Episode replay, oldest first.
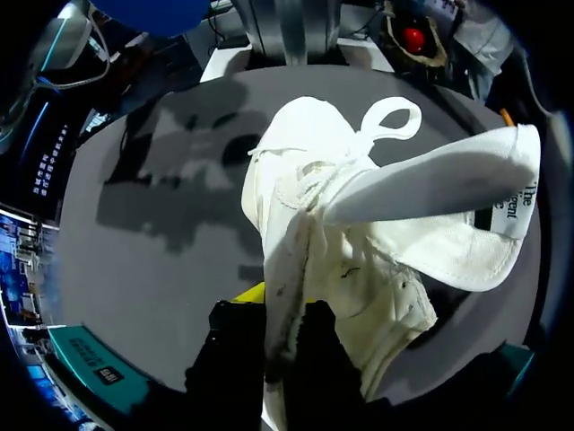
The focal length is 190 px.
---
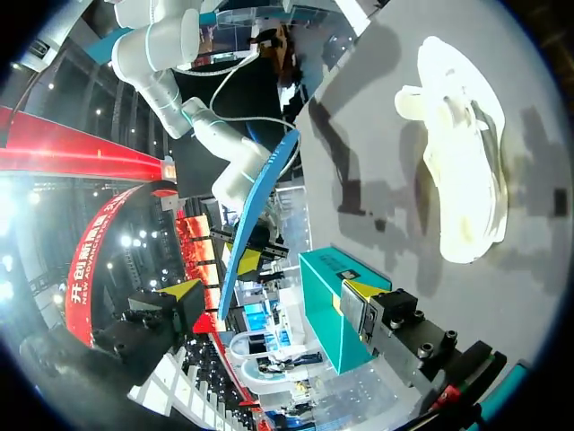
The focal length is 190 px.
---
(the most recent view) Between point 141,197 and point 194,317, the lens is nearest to point 194,317.
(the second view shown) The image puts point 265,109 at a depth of 2236 millimetres.
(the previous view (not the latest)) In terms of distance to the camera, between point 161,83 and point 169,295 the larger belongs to point 161,83.
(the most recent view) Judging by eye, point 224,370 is 5855 millimetres from the camera.
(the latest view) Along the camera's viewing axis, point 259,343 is 5421 millimetres out.
